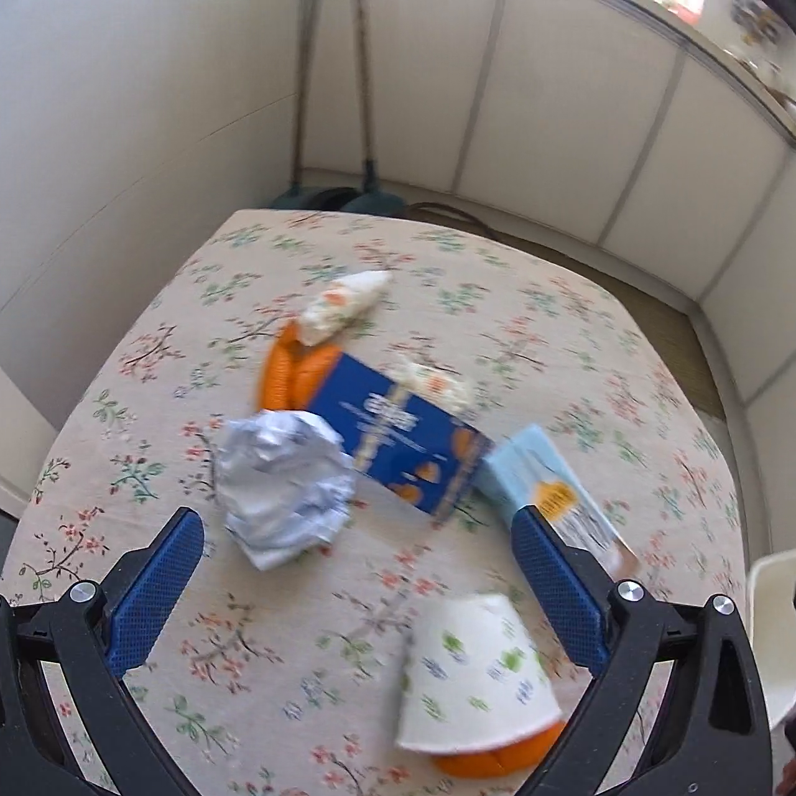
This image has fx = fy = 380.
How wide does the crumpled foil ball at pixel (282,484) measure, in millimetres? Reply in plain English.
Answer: The span of the crumpled foil ball at pixel (282,484) from edge to edge is 68 mm.
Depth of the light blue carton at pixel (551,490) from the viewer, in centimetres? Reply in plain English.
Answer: The estimated depth of the light blue carton at pixel (551,490) from the camera is 20.1 cm.
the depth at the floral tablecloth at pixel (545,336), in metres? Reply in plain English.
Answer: The floral tablecloth at pixel (545,336) appears at a camera distance of 0.303 m.
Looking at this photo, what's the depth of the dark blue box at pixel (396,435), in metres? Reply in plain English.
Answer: The dark blue box at pixel (396,435) lies at roughly 0.214 m from the camera.
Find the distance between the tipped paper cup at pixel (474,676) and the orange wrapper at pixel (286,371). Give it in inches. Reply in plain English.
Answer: The estimated distance from the orange wrapper at pixel (286,371) to the tipped paper cup at pixel (474,676) is 8.1 in.
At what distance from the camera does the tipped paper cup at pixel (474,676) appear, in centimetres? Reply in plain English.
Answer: From where the picture was taken, the tipped paper cup at pixel (474,676) is about 14.0 cm away.
